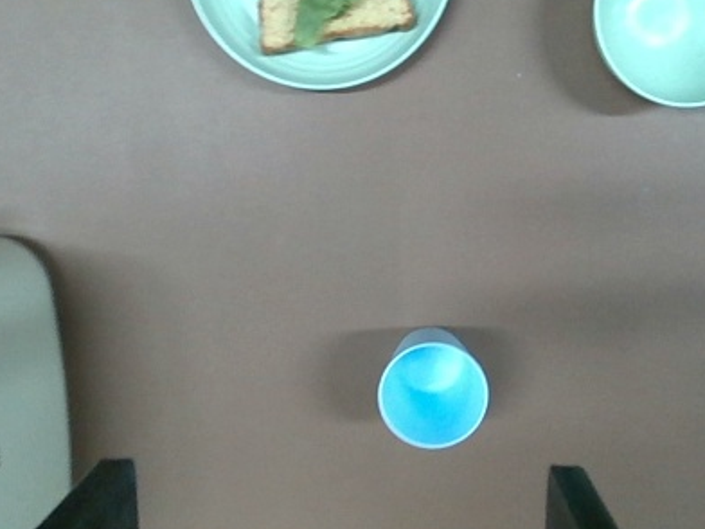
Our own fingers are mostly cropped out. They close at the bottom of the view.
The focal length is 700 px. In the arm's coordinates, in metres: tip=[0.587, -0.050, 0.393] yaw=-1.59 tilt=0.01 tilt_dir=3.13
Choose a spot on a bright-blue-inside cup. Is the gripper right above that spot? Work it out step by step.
Bright-blue-inside cup: pixel (436, 389)
Going straight down, the gripper lands at: (374, 267)
Offset right in the picture ≈ 0.048 m
Offset up in the picture ≈ -0.099 m
Picture right, in the arm's axes = (cos(yaw), sin(yaw)) = (cos(-1.59), sin(-1.59)) = (-0.019, -1.000)
Picture up, in the arm's axes = (-sin(yaw), cos(yaw)) = (1.000, -0.019)
Move = offset right × picture right + offset up × picture up = 0.048 × (-0.019, -1.000) + (-0.099) × (1.000, -0.019) = (-0.100, -0.046) m
Goal = tip + move = (0.587, -0.050) + (-0.100, -0.046) = (0.487, -0.096) m
Length of the move = √((-0.100)² + (-0.046)²) = 0.110 m
Lined up (within 0.02 m)? 0.110 ≥ 0.02, so no
